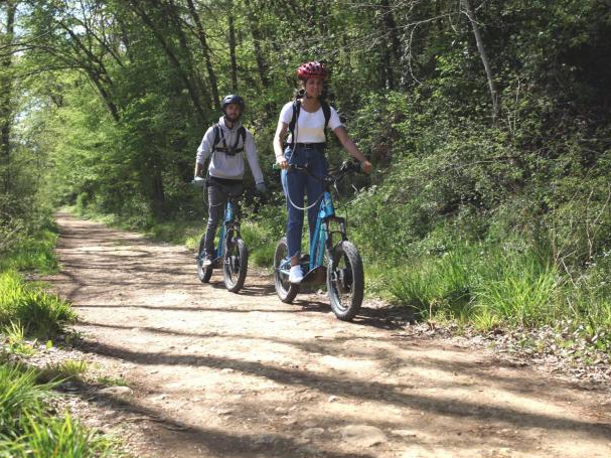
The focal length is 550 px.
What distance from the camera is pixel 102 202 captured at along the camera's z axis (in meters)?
35.4

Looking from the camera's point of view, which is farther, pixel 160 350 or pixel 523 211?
pixel 523 211

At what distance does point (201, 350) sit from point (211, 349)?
8 centimetres

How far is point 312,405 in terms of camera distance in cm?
312

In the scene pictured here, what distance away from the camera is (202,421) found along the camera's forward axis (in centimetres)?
296

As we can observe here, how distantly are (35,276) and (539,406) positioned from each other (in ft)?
25.3

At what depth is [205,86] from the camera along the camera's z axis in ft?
64.1

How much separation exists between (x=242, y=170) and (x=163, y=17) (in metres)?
9.45

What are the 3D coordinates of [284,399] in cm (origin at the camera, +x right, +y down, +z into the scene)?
(-12, 99, 322)

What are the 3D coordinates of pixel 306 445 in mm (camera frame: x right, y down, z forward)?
(5, 1030, 2641)

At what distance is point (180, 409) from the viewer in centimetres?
313

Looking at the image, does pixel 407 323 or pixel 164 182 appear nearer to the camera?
pixel 407 323

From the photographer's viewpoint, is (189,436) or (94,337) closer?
(189,436)

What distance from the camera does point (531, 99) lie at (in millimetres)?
7793

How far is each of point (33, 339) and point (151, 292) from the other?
275 cm

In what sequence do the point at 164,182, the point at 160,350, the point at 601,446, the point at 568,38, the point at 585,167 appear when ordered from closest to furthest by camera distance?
the point at 601,446
the point at 160,350
the point at 585,167
the point at 568,38
the point at 164,182

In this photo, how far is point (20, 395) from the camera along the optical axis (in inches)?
105

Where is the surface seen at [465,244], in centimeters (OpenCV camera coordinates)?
(189, 18, 652)

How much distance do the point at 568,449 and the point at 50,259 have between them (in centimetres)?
916

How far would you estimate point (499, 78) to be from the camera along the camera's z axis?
26.1 ft

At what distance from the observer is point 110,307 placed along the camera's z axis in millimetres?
6138

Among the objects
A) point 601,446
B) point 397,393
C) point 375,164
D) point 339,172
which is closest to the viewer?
point 601,446

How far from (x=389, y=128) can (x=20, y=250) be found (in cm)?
772
